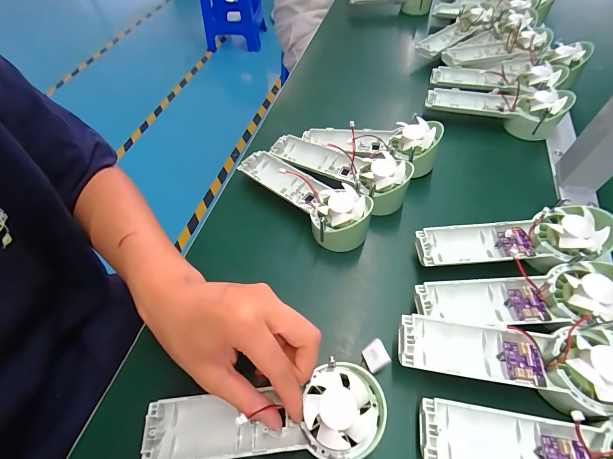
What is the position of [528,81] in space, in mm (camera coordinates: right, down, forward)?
(323, -216, 459)

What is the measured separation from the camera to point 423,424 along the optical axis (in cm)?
23.5

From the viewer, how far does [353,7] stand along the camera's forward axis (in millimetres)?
691

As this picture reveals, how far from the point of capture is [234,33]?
205.2 centimetres

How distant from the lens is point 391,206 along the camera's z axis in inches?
14.43

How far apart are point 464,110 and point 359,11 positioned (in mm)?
415

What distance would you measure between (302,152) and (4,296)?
0.325 m

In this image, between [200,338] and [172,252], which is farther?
[172,252]

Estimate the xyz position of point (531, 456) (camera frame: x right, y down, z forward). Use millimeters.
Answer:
(160, 161, 224)

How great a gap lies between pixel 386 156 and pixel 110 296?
1.241ft

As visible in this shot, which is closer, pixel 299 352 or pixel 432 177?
pixel 299 352

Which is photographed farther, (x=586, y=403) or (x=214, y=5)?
(x=214, y=5)

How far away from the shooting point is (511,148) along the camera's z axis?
43.7cm

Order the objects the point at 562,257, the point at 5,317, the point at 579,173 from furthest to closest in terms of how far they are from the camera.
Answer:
the point at 579,173, the point at 562,257, the point at 5,317

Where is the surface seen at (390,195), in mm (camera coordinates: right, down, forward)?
(93, -38, 351)

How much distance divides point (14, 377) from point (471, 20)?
803mm

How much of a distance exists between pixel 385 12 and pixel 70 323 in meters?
0.810

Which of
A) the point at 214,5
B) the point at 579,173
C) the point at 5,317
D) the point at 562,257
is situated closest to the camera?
the point at 5,317

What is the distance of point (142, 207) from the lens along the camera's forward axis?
346 mm

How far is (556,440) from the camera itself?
21.9 centimetres

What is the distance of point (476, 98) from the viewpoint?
0.454 m

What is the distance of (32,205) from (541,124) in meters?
0.570

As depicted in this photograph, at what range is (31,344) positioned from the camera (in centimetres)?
28.8
